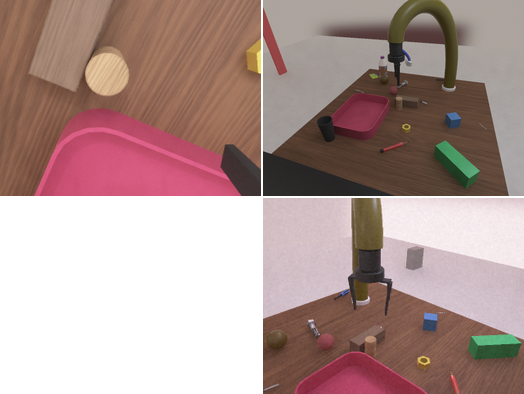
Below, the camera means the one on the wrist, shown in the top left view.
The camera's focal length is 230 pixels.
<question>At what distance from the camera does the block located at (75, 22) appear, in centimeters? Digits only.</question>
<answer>19.9</answer>
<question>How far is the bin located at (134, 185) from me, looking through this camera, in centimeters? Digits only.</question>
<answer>31.5</answer>
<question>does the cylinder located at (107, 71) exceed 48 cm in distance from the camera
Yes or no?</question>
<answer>No</answer>
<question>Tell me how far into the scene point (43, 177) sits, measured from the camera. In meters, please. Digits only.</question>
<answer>0.239</answer>
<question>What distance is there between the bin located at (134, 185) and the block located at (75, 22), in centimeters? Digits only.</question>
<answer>22.8</answer>
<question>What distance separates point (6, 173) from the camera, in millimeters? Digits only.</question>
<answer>294</answer>
